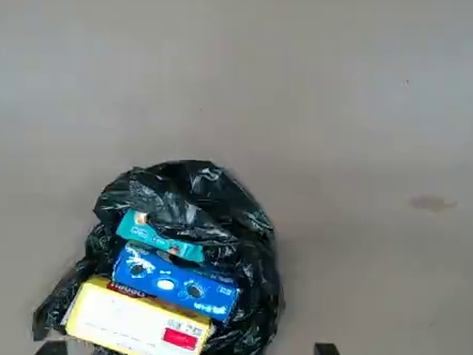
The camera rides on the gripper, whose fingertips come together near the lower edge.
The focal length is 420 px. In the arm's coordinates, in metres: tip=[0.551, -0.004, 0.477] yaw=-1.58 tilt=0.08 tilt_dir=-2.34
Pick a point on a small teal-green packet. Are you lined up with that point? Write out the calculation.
Small teal-green packet: at (154, 237)
Where the gripper would land: (196, 198)
Gap right in the picture ≈ -0.057 m
Gap up in the picture ≈ -0.053 m
Picture right, in the arm's axes = (cos(yaw), sin(yaw)) = (cos(-1.58), sin(-1.58)) = (-0.009, -1.000)
Picture up, in the arm's axes = (-sin(yaw), cos(yaw)) = (1.000, -0.009)
Move = gap right × picture right + gap up × picture up = -0.057 × (-0.009, -1.000) + (-0.053) × (1.000, -0.009) = (-0.052, 0.057) m
Goal = tip + move = (0.551, -0.004) + (-0.052, 0.057) = (0.499, 0.053) m
Distance to move = √((-0.052)² + 0.057²) = 0.077 m
Lined up (within 0.02 m)? 0.077 ≥ 0.02, so no
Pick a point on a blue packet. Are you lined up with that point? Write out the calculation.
Blue packet: at (176, 283)
Where the gripper would land: (196, 198)
Gap right in the picture ≈ -0.031 m
Gap up in the picture ≈ -0.123 m
Picture right, in the arm's axes = (cos(yaw), sin(yaw)) = (cos(-1.58), sin(-1.58)) = (-0.009, -1.000)
Picture up, in the arm's axes = (-sin(yaw), cos(yaw)) = (1.000, -0.009)
Move = gap right × picture right + gap up × picture up = -0.031 × (-0.009, -1.000) + (-0.123) × (1.000, -0.009) = (-0.123, 0.032) m
Goal = tip + move = (0.551, -0.004) + (-0.123, 0.032) = (0.428, 0.028) m
Distance to move = √((-0.123)² + 0.032²) = 0.127 m
Lined up (within 0.02 m)? 0.127 ≥ 0.02, so no
